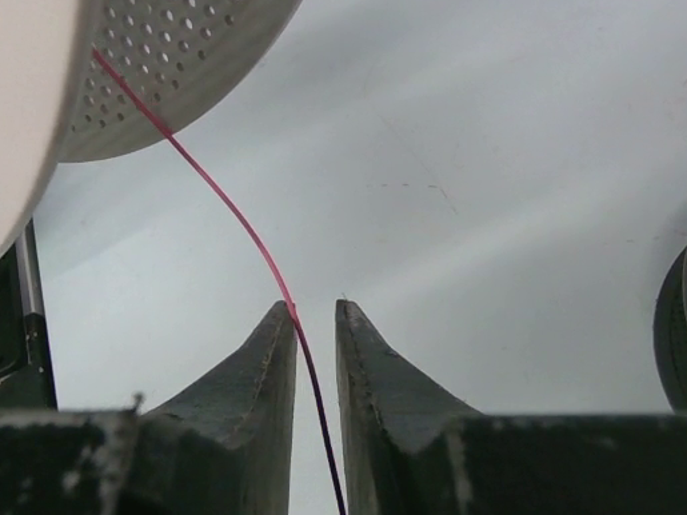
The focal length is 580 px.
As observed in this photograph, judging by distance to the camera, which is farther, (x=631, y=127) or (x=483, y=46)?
(x=483, y=46)

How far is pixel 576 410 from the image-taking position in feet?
1.054

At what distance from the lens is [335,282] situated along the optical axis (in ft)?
1.283

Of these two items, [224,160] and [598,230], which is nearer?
[598,230]

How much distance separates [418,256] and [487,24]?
0.707ft

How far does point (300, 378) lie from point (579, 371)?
0.542 ft

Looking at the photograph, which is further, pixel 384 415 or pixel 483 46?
pixel 483 46

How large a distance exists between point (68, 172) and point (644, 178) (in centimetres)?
46.1

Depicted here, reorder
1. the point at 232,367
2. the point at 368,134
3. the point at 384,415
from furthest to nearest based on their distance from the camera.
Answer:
the point at 368,134, the point at 232,367, the point at 384,415

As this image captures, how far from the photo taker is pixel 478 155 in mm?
412

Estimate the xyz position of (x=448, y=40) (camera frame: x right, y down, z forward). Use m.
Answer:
(0.085, -0.177, 0.468)

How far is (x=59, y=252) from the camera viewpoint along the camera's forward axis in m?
0.462

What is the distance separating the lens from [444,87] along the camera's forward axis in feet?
1.465

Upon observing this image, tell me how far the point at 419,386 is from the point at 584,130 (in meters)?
0.363

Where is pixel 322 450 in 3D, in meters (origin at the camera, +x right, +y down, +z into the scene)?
(-0.013, 0.114, 0.342)

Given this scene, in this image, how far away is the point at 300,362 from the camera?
372 millimetres

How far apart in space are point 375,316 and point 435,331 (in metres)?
0.039

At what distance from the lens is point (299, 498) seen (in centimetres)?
33.3

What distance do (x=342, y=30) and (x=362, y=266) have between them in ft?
0.770

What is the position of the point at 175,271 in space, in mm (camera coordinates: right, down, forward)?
(-126, 10, 426)

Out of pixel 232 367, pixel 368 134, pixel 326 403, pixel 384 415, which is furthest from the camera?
pixel 368 134

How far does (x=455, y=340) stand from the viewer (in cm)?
35.5

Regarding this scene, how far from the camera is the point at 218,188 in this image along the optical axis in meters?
0.450
